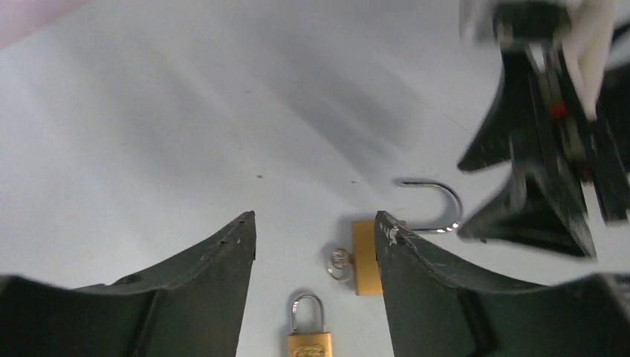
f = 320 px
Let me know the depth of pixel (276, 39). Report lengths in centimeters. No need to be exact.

39

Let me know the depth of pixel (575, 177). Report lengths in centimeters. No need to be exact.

16

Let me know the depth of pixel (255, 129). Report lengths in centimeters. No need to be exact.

35

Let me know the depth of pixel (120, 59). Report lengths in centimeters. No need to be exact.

38

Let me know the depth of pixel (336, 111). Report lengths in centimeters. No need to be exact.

36

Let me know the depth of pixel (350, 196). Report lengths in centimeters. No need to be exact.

32

